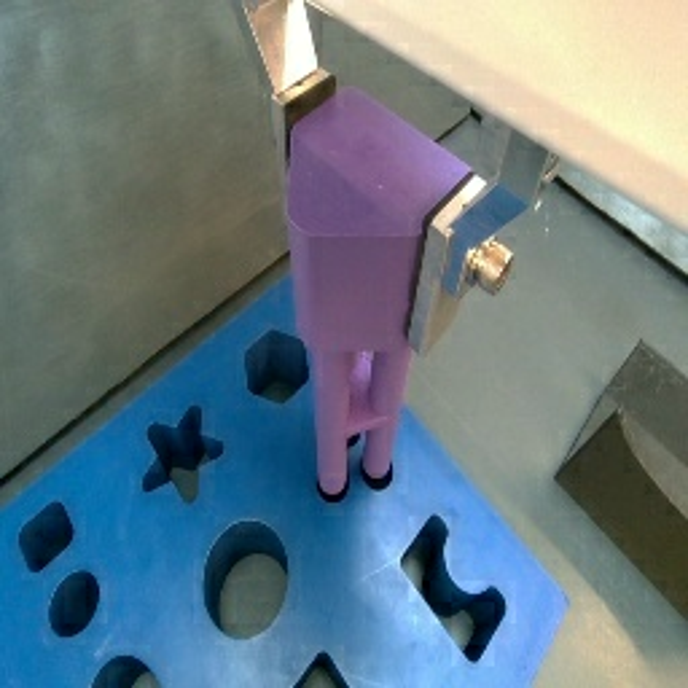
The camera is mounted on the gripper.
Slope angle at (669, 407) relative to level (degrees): 39
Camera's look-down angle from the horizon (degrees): 54
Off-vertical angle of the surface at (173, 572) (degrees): 88
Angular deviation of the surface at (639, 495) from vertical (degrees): 3
